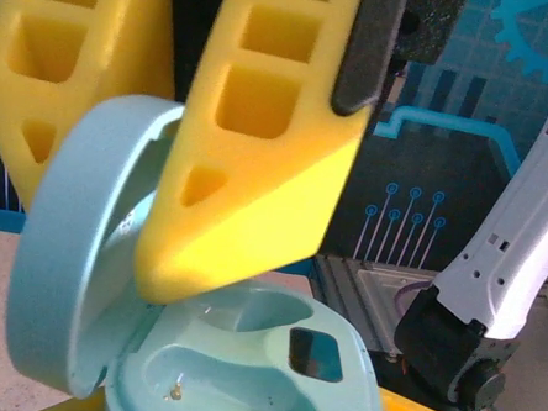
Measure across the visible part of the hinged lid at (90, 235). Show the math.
Physical size ~ 3.6 cm
Opposite edges: (73, 395), (106, 102)
Apparent size = sqrt((106 - 73)**2 + (395 - 102)**2) = 295 px
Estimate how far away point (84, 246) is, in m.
0.05
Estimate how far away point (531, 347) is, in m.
0.63
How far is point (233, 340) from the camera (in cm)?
7.1
